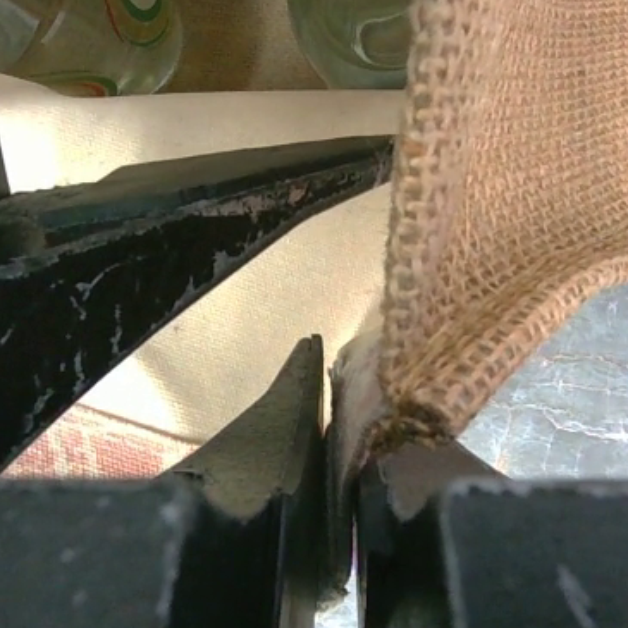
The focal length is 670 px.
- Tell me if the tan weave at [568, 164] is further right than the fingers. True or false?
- True
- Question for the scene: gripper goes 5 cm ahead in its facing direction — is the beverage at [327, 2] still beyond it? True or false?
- True
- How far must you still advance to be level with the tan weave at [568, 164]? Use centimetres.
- 2.3 cm
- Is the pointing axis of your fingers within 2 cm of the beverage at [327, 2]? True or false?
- False
